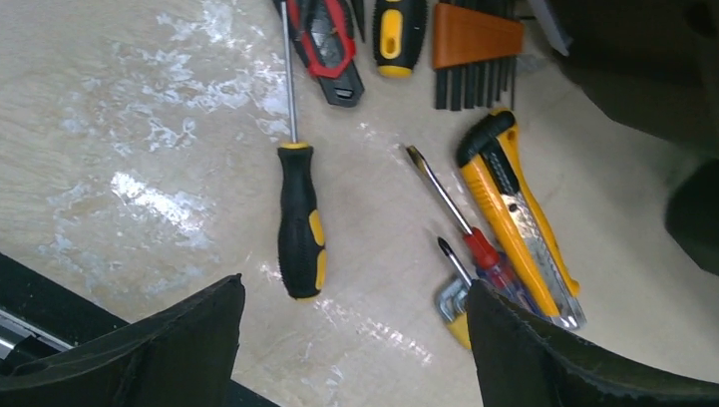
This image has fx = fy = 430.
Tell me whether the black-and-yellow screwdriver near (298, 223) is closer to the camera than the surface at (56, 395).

No.

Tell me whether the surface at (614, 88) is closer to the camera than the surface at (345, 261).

Yes.

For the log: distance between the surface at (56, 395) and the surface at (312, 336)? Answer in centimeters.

20.1 centimeters.

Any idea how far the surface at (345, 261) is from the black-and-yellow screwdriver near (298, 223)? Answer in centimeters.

4.4 centimeters.

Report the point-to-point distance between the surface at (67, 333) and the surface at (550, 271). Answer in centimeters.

27.8 centimeters.

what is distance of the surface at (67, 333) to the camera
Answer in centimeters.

24.1 centimeters.

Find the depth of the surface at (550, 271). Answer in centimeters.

24.6 centimeters.

